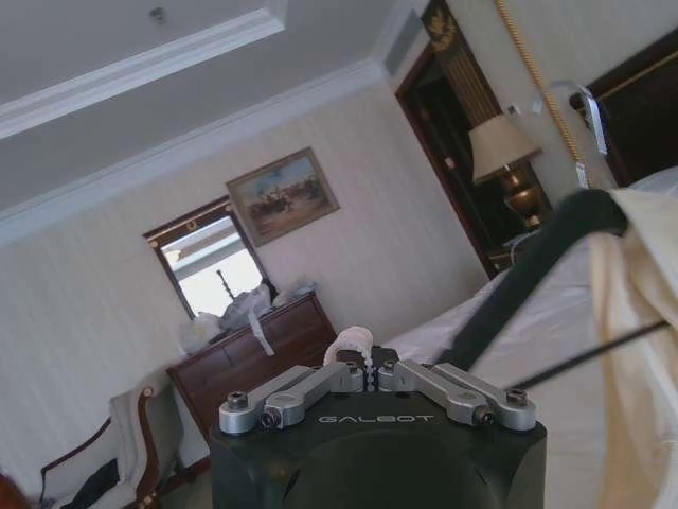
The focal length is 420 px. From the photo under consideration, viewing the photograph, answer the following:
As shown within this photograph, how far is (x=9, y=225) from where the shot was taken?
3236 mm

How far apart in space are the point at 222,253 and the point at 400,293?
5.253 feet

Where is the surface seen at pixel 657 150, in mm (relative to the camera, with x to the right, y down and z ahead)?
(1472, -512, 1927)

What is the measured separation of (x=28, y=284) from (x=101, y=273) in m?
0.532

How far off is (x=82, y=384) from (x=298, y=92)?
3020mm

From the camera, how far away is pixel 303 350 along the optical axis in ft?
10.165

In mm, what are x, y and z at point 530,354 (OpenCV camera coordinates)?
(446, 223, 980)

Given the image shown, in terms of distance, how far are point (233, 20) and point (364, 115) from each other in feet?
5.097

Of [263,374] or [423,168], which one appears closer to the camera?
[263,374]

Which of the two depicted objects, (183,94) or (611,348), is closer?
(611,348)

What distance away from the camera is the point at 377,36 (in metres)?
3.570

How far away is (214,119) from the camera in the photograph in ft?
11.481

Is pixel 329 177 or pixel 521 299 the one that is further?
pixel 329 177

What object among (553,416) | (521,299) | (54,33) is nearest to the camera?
(521,299)

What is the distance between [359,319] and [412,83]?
2.108 m

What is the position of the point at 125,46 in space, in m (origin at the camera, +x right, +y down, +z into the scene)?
(-1.233, -1.225, 2.370)

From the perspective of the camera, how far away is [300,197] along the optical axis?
3.685 meters

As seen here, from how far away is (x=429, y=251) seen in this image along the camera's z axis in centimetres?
388.6

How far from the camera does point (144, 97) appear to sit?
106.37 inches

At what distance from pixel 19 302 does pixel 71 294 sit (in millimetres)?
369

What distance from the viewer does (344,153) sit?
381.2 centimetres

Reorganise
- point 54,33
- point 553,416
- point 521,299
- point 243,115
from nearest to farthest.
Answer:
point 521,299
point 553,416
point 54,33
point 243,115

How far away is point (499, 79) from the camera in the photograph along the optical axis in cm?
265.5
